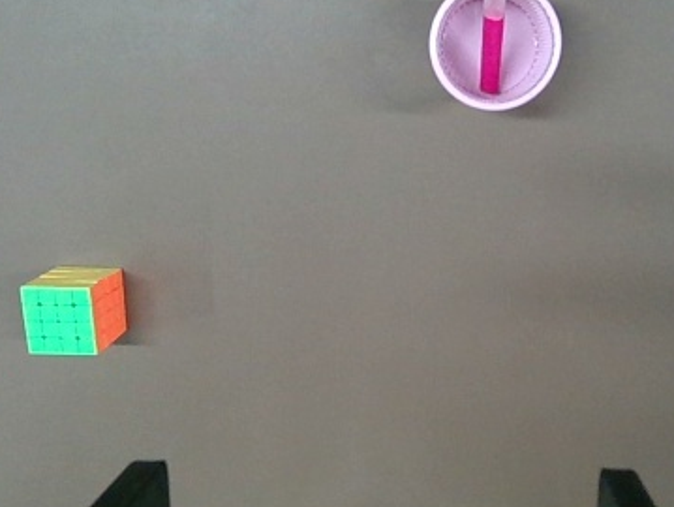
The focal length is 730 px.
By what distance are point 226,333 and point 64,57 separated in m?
0.272

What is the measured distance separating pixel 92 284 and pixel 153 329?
7.7 centimetres

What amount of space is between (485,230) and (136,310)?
32.3cm

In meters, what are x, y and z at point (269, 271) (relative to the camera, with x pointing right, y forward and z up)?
(-0.058, 0.656, -0.015)

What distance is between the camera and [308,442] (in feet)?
2.275

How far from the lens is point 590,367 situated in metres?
0.630

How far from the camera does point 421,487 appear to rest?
687 mm

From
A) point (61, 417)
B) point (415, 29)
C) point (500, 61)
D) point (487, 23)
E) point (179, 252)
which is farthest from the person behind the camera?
point (61, 417)

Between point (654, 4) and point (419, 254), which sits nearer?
point (654, 4)

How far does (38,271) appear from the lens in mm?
691

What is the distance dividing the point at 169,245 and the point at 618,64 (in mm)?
413

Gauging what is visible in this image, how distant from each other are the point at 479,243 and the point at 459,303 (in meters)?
0.057

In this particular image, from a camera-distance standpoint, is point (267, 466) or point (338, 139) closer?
point (338, 139)

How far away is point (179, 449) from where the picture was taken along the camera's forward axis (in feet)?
2.354

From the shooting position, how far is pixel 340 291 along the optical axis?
650mm

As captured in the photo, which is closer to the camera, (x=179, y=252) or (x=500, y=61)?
(x=500, y=61)

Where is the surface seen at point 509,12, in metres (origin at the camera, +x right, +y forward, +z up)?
(0.136, 0.556, 0.190)

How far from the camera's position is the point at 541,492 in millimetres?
669

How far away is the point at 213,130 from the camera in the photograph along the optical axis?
24.86 inches

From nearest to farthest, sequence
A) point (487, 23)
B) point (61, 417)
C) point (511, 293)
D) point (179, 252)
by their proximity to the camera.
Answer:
point (487, 23)
point (511, 293)
point (179, 252)
point (61, 417)

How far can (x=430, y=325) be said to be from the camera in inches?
25.37

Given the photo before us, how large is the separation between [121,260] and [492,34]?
1.251 feet

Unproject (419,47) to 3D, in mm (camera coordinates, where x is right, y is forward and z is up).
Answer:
(68, 585, 168)
